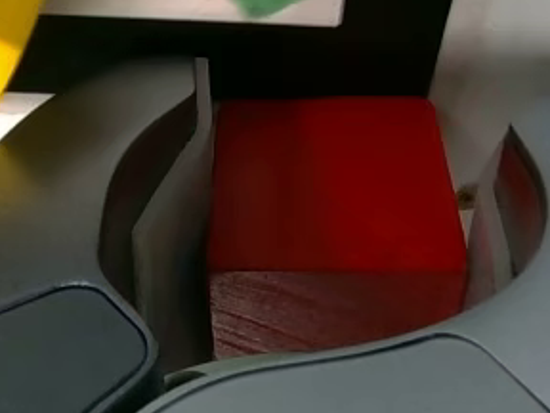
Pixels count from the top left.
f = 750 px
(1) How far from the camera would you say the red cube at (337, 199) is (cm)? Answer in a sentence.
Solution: In camera coordinates, the red cube at (337, 199) has a depth of 11.5 cm.
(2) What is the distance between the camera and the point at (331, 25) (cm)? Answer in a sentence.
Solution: Seen from the camera, the point at (331, 25) lies at a depth of 12.1 cm.
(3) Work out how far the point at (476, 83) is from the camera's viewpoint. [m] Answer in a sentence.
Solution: The point at (476, 83) lies at roughly 0.129 m from the camera.
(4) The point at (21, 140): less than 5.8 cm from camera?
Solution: No.
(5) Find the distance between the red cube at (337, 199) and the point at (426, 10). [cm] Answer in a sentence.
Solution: The distance of the red cube at (337, 199) from the point at (426, 10) is about 3.3 cm.
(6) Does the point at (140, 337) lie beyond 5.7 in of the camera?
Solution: No.
